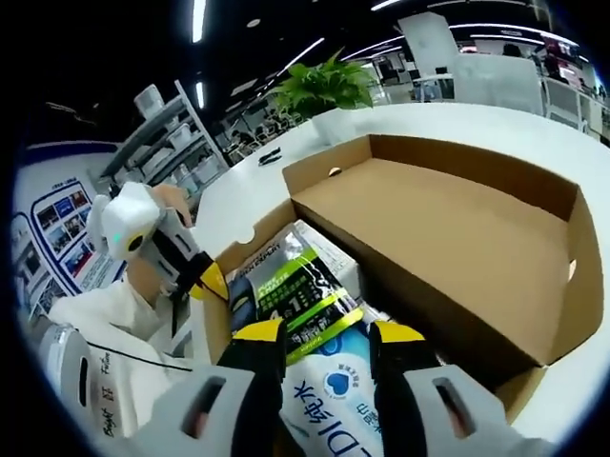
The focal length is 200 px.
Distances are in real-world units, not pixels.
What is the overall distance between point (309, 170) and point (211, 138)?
2124 millimetres

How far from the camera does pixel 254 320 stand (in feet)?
0.539

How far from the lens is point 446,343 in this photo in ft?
0.351

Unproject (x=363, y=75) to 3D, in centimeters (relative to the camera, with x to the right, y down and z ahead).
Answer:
(13.7, -51.1, 49.7)

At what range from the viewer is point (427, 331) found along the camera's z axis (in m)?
0.128

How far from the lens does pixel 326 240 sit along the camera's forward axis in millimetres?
201

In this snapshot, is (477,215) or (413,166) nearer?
(477,215)

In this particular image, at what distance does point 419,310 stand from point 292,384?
103 millimetres

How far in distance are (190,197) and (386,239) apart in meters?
2.308

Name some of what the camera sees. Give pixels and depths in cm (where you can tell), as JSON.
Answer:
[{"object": "white-and-blue packet", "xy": [329, 400], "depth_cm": 9.1}, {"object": "potted plant", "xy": [324, 90], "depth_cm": 52.3}, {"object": "white table", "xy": [534, 124]}, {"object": "white shirt", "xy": [105, 324]}]

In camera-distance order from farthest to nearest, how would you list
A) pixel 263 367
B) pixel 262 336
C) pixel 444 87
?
pixel 444 87
pixel 262 336
pixel 263 367

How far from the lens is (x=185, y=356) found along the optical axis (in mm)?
382

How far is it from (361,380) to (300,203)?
7.41 inches

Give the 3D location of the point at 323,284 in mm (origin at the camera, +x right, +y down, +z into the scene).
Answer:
(2, 42, 160)

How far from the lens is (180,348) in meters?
0.389

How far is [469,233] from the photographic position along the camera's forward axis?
0.113 metres

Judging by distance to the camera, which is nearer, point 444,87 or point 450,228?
point 450,228

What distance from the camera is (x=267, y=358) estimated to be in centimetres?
6.6
